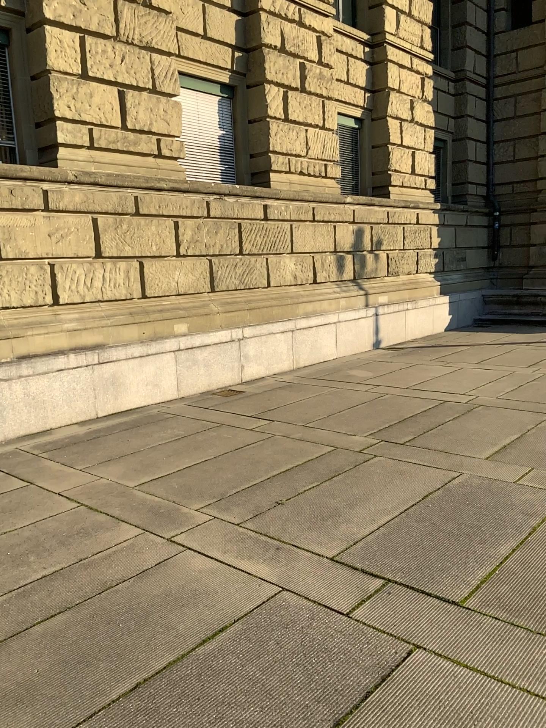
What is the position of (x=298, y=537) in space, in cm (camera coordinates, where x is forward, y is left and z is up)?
(360, -16, -108)

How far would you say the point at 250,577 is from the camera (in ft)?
10.4

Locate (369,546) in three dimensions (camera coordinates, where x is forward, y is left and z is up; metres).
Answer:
(3.44, -0.56, -1.08)

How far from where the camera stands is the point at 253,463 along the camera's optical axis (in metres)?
5.00

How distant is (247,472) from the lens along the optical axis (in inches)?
189

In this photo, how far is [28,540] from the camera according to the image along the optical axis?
3.70 metres

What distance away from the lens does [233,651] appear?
255cm

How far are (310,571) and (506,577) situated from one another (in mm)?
970

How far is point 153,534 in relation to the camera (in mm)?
3736

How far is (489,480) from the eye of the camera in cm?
431

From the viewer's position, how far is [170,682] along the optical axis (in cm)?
238

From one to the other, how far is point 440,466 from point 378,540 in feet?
4.48

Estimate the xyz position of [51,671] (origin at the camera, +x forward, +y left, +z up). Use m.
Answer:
(2.49, 0.91, -1.30)

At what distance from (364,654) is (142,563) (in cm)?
142

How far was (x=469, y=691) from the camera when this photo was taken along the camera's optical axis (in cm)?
218

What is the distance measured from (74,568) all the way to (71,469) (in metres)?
1.71
